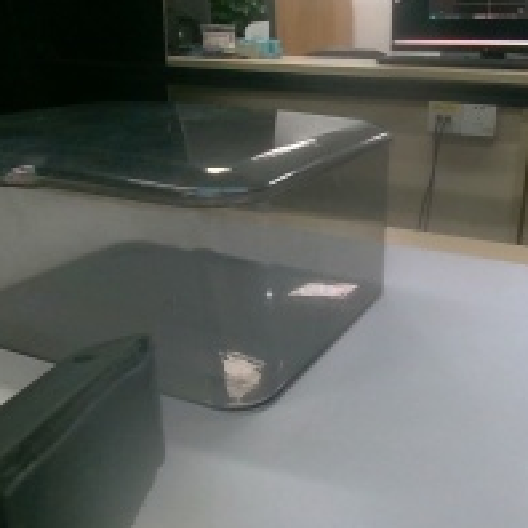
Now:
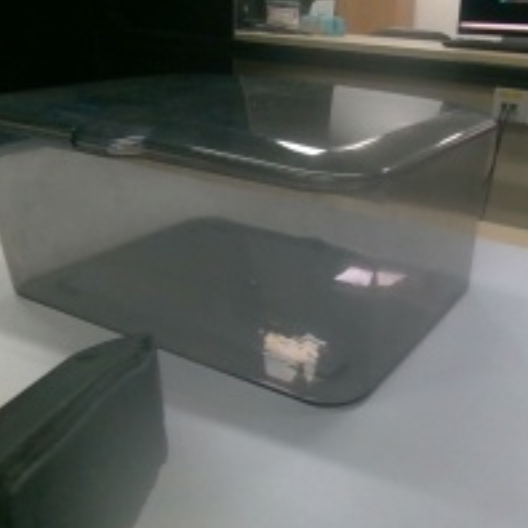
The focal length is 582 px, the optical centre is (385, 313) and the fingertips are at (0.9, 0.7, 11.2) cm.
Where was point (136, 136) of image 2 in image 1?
[27, 165]
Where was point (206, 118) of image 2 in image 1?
[103, 144]
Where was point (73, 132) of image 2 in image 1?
out of view
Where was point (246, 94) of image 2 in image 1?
[171, 119]
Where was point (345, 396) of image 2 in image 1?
[251, 399]
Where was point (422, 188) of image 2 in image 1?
[315, 198]
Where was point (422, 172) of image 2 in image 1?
[313, 183]
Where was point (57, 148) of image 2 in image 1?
out of view
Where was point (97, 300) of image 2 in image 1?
[15, 327]
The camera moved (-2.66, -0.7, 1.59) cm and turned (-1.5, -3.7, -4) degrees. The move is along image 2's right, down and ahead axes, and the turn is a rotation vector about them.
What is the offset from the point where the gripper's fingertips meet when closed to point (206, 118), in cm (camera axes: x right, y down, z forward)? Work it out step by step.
In image 1: (103, 144)
Lens distortion: small
Corrected for the turn = (103, 144) rotated by (1.5, 3.7, 4) degrees = (159, 115)
Shift in x = 159 − 206 = -47 px
Pixels from centre = 159 − 385 = -226 px
Depth = (focal length × move right − pixels from centre × move ahead) ÷ shift = (582 × (-2.66) − (-226) × 1.59) ÷ (-47) = (-1548.12 − (-359.34)) ÷ (-47) = -1188.78 ÷ (-47) = 25.3 cm
Right of the camera = (x − centre x) × depth ÷ focal length = (206 − 385) × 25.3 ÷ 582 = -7.8 cm
Down from the camera = (y − centre y) × depth ÷ focal length = (118 − 313) × 25.3 ÷ 582 = -8.5 cm
From the fingertips = (right, down, depth) − fingertips = (-7.8, -8.5, 25.3) − (0.9, 0.7, 11.2) = (-8.7, -9.2, 14.1) cm
If I closed now, would that point be between the fingertips? no
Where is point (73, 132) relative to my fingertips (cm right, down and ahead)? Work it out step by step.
In image 1: out of view, so can't triangulate
Depth by eye ≈ 24.5 cm
Right of the camera ≈ -13.3 cm
Down from the camera ≈ -7.7 cm
From the fingertips = (right, down, depth) − fingertips = (-13.3, -7.7, 24.5) − (0.9, 0.7, 11.2) = (-14.2, -8.4, 13.3) cm
If I closed now, would that point be between the fingertips? no
